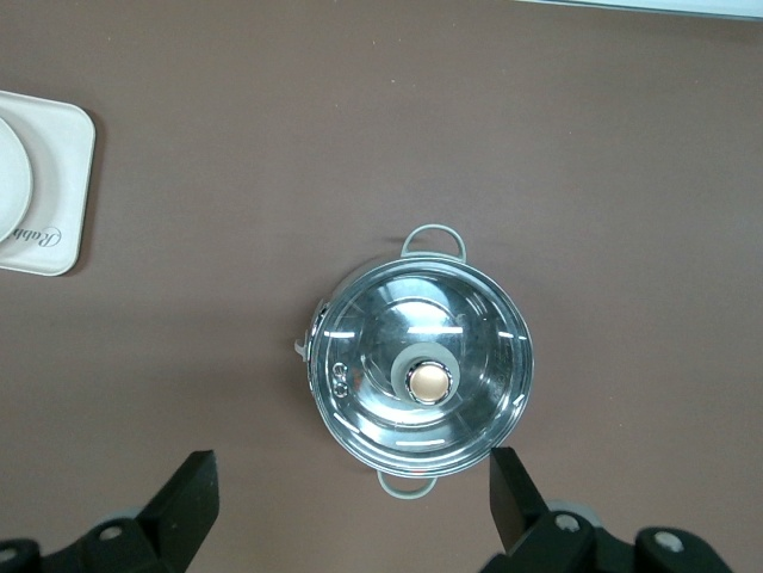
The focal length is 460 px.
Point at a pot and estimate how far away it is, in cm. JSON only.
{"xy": [420, 371], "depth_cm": 44.8}
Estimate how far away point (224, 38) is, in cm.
59.2
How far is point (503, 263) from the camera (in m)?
0.627
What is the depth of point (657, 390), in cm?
64.9
